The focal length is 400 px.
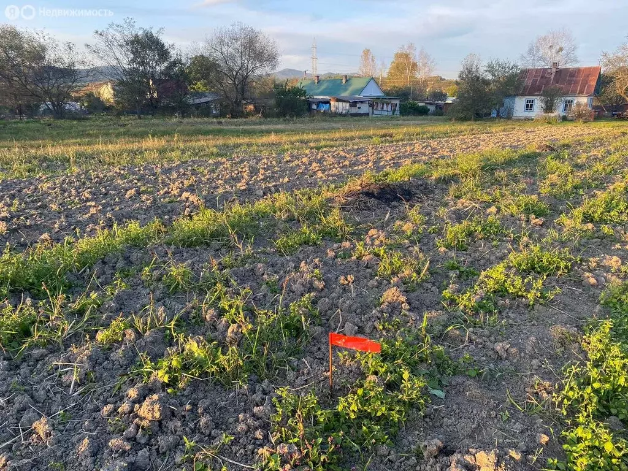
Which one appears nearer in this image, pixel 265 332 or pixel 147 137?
pixel 265 332

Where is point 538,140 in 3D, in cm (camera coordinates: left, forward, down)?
(-814, 1458, -343)

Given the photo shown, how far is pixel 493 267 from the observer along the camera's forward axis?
4.11 m

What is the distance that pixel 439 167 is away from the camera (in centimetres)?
845

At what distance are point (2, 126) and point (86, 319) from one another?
25.8 meters

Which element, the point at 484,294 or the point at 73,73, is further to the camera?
the point at 73,73

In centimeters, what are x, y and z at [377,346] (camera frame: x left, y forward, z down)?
(-38, 241, 66)

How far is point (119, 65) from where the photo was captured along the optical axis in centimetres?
3541

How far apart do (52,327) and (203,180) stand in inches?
195

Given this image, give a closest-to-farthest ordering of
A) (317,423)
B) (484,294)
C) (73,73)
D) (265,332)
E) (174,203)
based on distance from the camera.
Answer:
1. (317,423)
2. (265,332)
3. (484,294)
4. (174,203)
5. (73,73)

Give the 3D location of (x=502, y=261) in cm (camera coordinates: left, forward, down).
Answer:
(-202, 432, 28)

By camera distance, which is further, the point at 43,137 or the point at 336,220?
the point at 43,137

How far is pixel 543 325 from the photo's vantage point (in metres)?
3.30

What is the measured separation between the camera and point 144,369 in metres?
2.70

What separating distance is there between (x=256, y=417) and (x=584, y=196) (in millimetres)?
6708

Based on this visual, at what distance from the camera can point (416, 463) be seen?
220 cm

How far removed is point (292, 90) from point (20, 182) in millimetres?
32119

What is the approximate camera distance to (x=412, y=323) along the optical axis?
10.7ft

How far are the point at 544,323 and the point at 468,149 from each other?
9710mm

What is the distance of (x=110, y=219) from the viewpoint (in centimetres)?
552

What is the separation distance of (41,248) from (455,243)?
4.72m

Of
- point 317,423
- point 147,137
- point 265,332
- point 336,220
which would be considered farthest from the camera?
point 147,137

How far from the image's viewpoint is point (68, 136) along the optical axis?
17.7 meters
